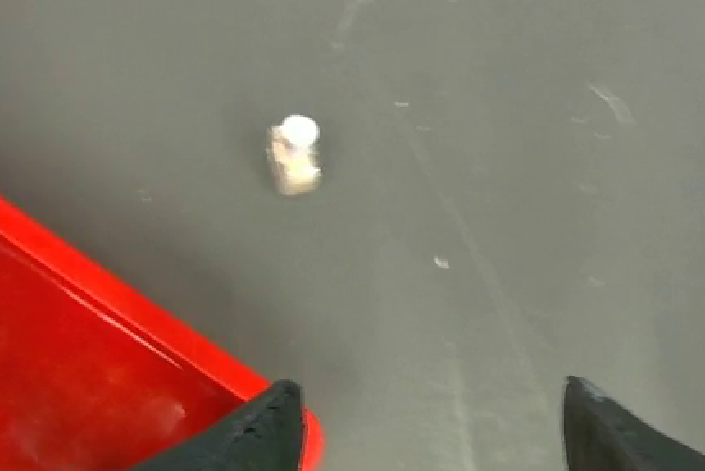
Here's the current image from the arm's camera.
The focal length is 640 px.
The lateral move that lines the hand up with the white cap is 2.7 inches left.
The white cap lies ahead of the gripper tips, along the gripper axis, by 7.9 inches.
